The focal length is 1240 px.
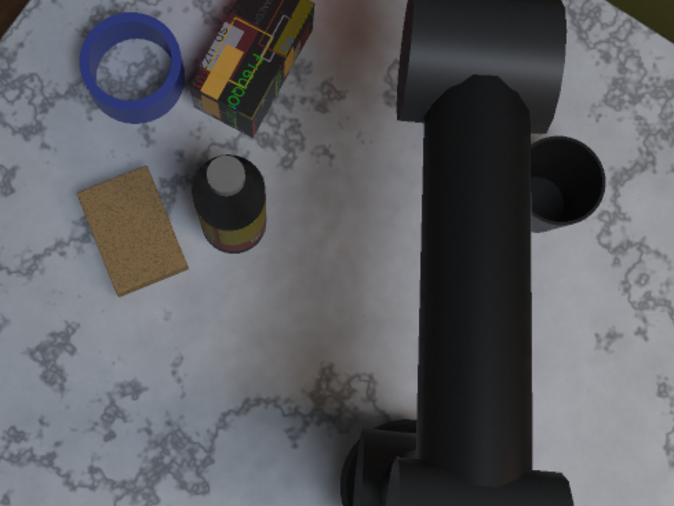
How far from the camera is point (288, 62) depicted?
1155 millimetres

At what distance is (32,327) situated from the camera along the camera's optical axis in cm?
113.8

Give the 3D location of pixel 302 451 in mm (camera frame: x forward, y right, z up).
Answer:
(1131, -32, -182)

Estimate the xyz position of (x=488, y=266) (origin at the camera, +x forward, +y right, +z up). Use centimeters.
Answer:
(74.9, 9.1, -0.8)

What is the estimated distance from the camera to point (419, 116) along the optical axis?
0.818 meters

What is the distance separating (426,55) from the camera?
0.787 m

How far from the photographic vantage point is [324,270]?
116.0 centimetres

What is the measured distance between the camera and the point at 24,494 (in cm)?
111.2

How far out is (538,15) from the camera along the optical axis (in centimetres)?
79.8

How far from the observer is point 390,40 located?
1201 millimetres

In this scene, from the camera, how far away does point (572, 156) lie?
1.116 m
